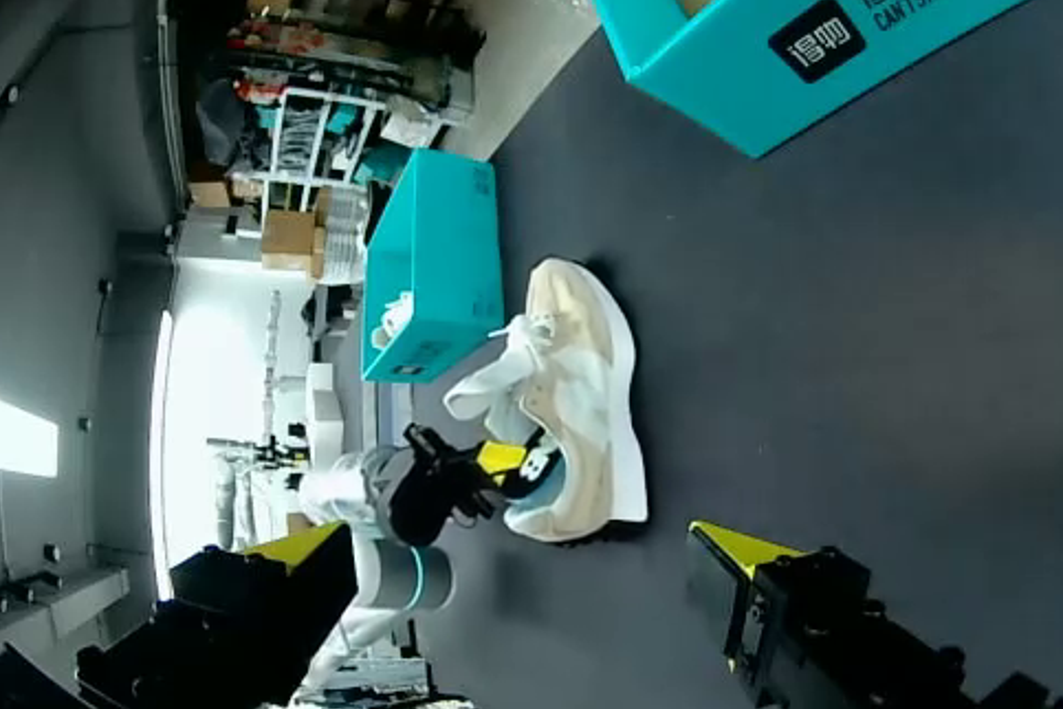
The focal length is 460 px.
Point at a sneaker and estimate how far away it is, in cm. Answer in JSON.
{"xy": [562, 375], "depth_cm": 40.4}
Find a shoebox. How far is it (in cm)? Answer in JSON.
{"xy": [434, 247], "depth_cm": 63.5}
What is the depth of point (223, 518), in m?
1.417
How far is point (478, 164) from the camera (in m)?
0.721
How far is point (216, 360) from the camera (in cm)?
419.8
